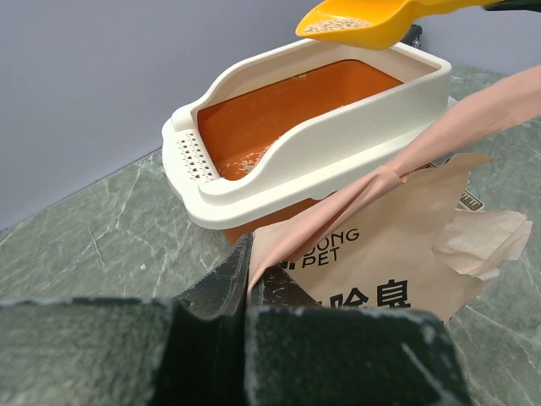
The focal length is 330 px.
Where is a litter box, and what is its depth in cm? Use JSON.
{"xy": [333, 88], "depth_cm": 61.3}
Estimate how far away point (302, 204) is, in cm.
40.3
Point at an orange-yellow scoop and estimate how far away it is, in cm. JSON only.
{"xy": [374, 24], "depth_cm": 29.1}
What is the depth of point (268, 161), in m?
0.361
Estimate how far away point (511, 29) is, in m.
0.652
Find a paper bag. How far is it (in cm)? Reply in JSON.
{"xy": [418, 253], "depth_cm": 17.3}
